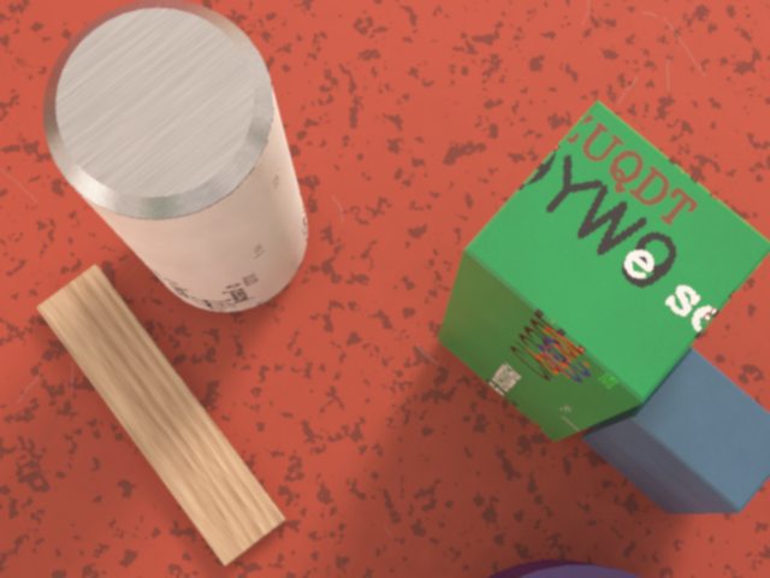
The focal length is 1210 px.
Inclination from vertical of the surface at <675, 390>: 90 degrees
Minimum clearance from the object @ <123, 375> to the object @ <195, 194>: 0.014m
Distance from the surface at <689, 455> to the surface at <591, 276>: 0.074m
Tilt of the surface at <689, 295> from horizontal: 0 degrees
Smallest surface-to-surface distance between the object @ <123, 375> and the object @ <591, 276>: 0.074m
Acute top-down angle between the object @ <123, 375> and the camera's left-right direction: 52 degrees
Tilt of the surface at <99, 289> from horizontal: 0 degrees
